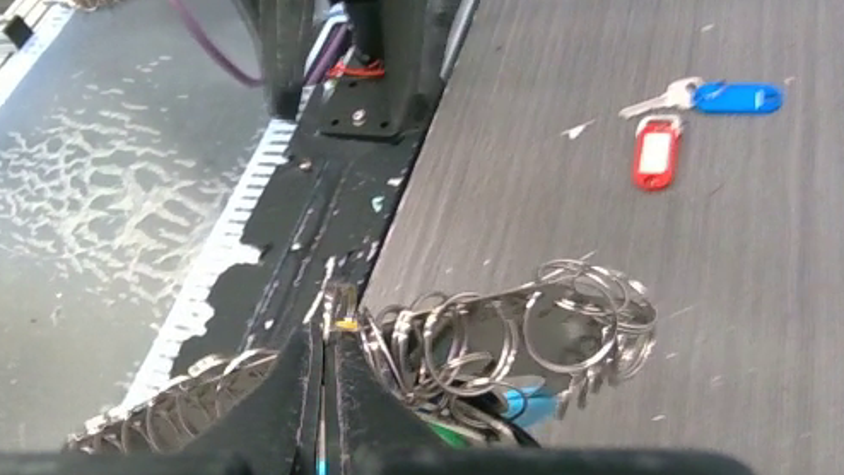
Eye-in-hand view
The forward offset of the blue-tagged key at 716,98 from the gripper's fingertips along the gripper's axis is 0.26 m.
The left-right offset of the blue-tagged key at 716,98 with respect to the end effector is 0.24 m to the right.
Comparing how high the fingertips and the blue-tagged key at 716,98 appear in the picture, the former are lower.
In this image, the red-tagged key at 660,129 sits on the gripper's right.
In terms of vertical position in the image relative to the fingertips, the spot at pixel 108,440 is further down.
